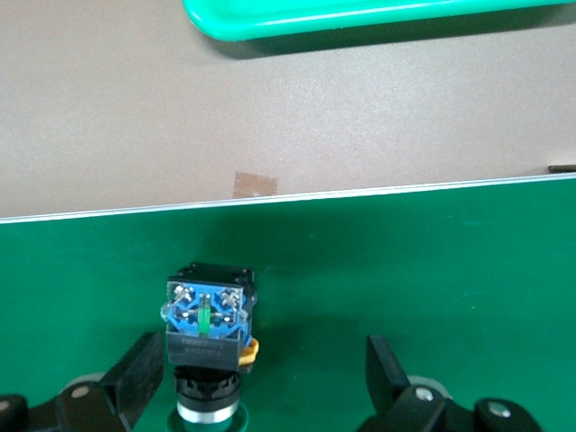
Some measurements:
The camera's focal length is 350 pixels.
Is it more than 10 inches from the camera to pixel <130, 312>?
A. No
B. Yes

A. No

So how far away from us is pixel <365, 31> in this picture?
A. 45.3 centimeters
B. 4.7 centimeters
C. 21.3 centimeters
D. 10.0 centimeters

C. 21.3 centimeters

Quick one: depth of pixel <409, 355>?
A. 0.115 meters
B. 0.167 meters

B. 0.167 meters

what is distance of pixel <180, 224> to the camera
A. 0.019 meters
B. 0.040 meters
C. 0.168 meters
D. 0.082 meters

C. 0.168 meters

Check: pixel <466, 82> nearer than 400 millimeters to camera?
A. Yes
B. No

A. Yes

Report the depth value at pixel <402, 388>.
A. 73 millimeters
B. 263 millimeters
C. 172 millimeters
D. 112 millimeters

D. 112 millimeters

